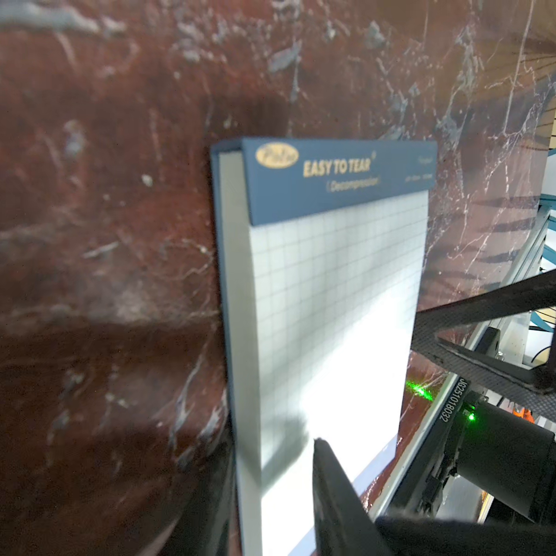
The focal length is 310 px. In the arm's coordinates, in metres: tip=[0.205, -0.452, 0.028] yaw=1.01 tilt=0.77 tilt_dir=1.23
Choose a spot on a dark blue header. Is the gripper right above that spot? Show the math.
Dark blue header: pixel (305, 176)
Spot straight below the gripper: (271, 453)
Gap right in the image ≈ 0.006 m
Gap up in the image ≈ 0.075 m
Image right, in the arm's axes = (cos(yaw), sin(yaw)) = (cos(1.01), sin(1.01)) = (0.532, 0.847)
Image up, in the arm's axes = (-sin(yaw), cos(yaw)) = (-0.847, 0.532)
Move = gap right * image right + gap up * image up = 0.006 * (0.532, 0.847) + 0.075 * (-0.847, 0.532) = (-0.060, 0.045) m
Goal = tip + move = (0.205, -0.452) + (-0.060, 0.045) = (0.145, -0.407) m
Length of the move = sqrt((-0.060)^2 + 0.045^2) = 0.075 m
Lined up (within 0.02 m)? 0.075 >= 0.02, so no
